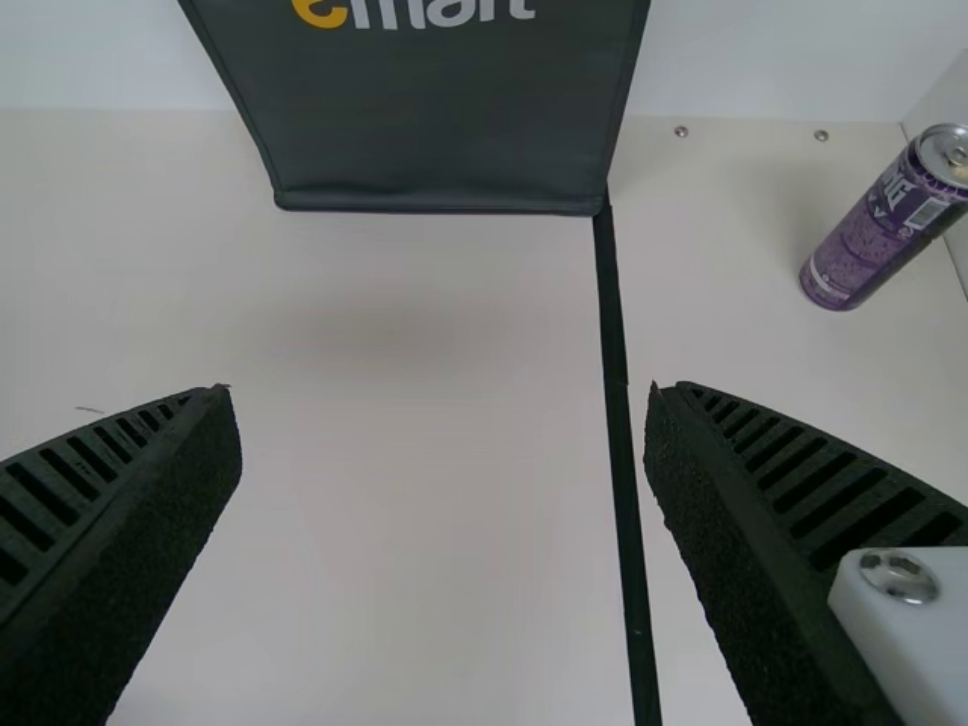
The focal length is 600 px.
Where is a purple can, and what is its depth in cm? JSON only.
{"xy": [884, 218], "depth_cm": 40.7}
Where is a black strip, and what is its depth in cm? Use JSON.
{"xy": [617, 394], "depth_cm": 46.4}
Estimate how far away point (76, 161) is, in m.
0.554
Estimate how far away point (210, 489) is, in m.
0.101
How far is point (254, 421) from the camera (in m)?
0.449
